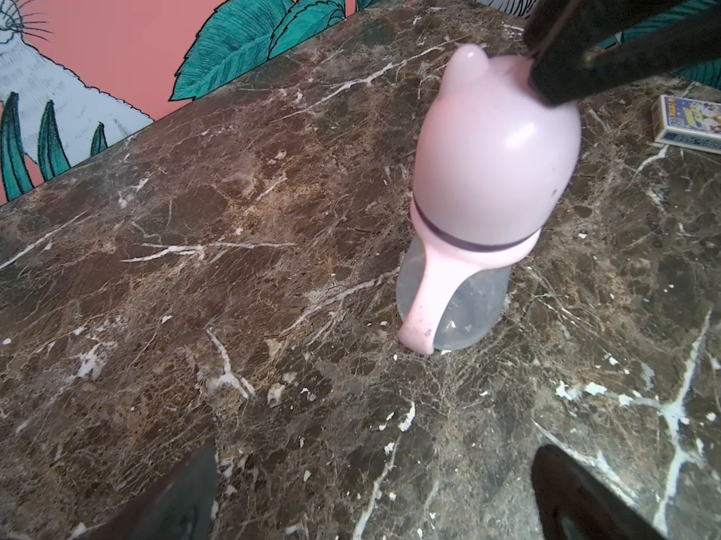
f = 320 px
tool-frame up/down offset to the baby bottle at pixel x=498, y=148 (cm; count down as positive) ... -7
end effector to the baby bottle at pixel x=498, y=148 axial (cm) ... 6
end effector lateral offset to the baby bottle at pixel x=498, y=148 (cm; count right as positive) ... 4
